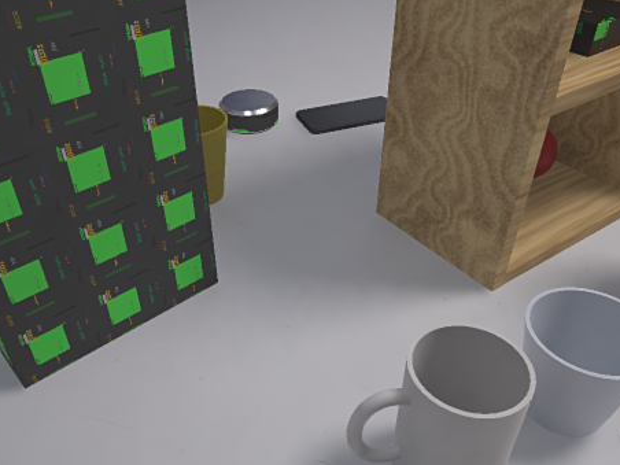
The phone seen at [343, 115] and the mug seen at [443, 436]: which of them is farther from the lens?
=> phone
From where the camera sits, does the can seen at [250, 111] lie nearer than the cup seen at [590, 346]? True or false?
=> false
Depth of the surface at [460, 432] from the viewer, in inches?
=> 13.0
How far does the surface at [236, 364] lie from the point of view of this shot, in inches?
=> 18.9
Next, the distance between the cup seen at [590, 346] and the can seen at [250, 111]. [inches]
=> 20.6
